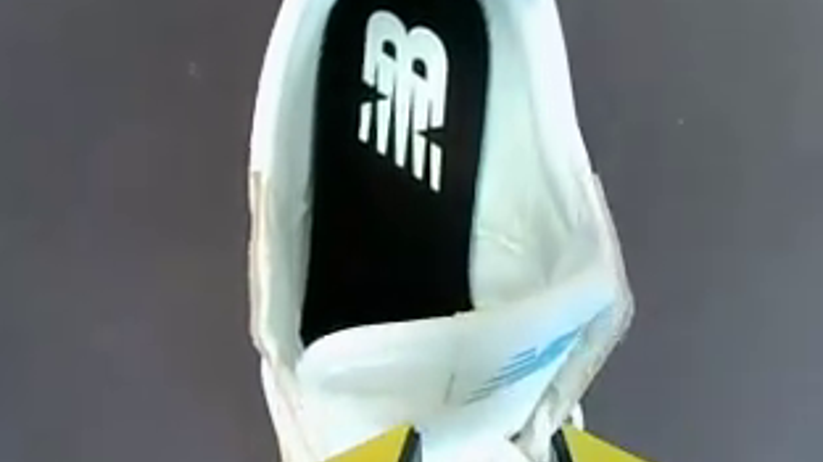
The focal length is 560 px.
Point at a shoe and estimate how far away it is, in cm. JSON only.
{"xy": [441, 294], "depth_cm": 19.5}
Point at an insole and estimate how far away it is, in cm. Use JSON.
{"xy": [407, 51], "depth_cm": 17.9}
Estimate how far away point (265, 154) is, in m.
0.133
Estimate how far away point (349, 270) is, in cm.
18.7
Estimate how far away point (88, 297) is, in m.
0.200
